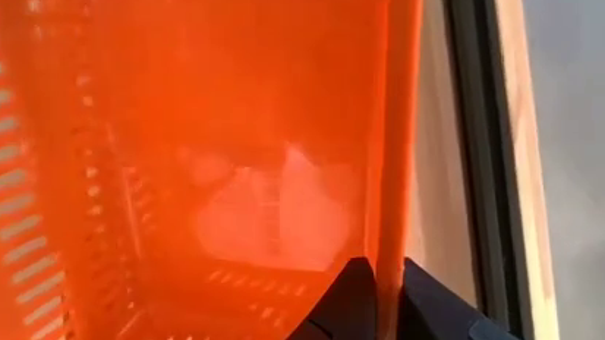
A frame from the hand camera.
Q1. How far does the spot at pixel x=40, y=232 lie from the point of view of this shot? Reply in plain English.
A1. The camera is separated from the spot at pixel x=40, y=232 by 16.6 cm.

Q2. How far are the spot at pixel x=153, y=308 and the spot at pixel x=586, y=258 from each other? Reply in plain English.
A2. Between the spot at pixel x=153, y=308 and the spot at pixel x=586, y=258, the distance is 114.7 cm.

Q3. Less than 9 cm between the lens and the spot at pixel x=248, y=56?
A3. no

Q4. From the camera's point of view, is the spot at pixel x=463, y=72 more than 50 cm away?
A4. no

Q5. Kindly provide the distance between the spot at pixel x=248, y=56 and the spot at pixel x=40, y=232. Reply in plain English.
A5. Measured point to point, the spot at pixel x=248, y=56 and the spot at pixel x=40, y=232 are 9.4 cm apart.

